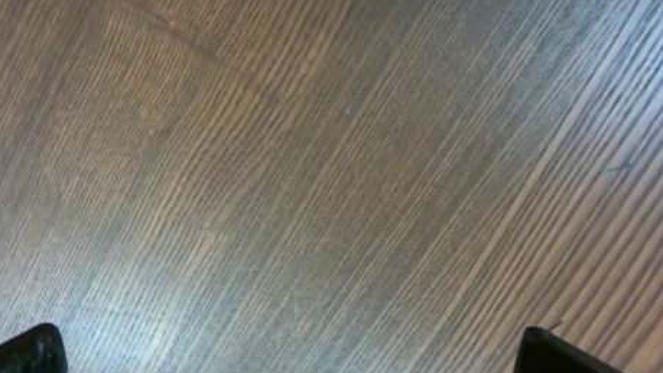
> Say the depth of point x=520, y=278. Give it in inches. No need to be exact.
Approximately 10 inches.
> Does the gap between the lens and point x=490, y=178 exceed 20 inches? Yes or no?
No.
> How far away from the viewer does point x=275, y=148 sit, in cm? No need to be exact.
Approximately 23 centimeters.
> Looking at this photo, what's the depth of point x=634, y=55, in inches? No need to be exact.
Approximately 9 inches.
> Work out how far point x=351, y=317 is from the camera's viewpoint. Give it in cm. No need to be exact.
Approximately 25 centimeters.
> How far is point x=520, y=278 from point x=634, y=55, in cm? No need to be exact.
Approximately 12 centimeters.
